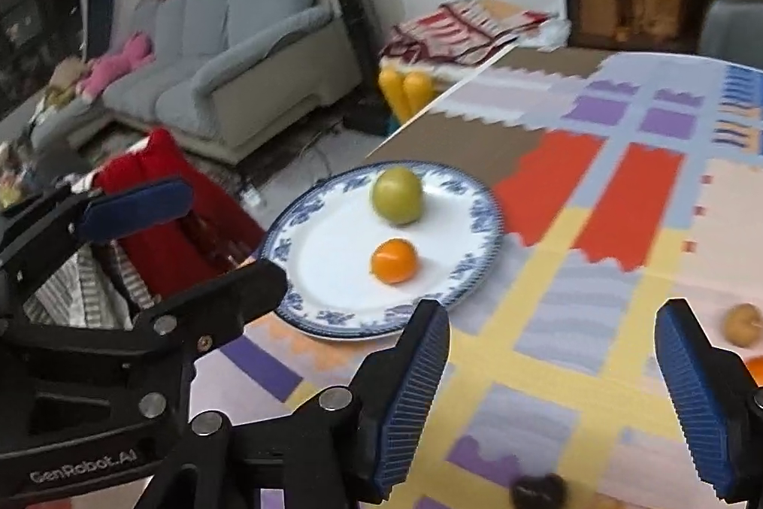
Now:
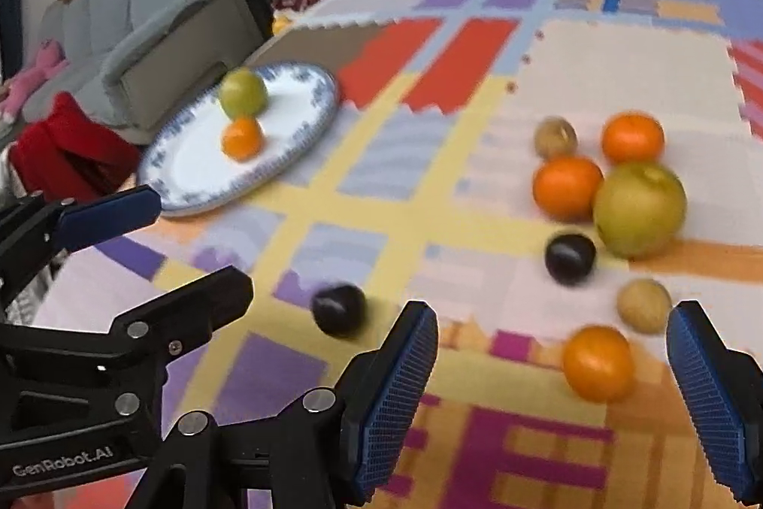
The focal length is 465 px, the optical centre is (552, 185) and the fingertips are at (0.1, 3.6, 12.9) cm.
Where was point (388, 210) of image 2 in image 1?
[576, 383]
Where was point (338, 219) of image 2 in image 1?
[520, 384]
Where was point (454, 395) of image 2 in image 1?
out of view
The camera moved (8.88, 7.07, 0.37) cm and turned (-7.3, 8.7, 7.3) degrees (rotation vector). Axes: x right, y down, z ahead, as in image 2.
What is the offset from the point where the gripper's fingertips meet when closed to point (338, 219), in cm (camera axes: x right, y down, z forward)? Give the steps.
Same point in image 1: (520, 384)
Lens distortion: too large to triangulate
Depth by eye ≈ 27.4 cm
Right of the camera ≈ -13.6 cm
Down from the camera ≈ 2.2 cm
Offset = (right, down, depth) - fingertips = (-13.6, 2.2, 27.4) - (0.1, 3.6, 12.9) = (-13.7, -1.4, 14.5) cm
Between the fingers? no
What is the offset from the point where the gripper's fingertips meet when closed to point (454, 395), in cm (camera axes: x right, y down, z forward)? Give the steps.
Same point in image 1: out of view, so can't triangulate
Depth by eye ≈ 19.4 cm
Right of the camera ≈ -4.5 cm
Down from the camera ≈ 9.6 cm
Offset = (right, down, depth) - fingertips = (-4.5, 9.6, 19.4) - (0.1, 3.6, 12.9) = (-4.6, 6.0, 6.5) cm
Between the fingers? no
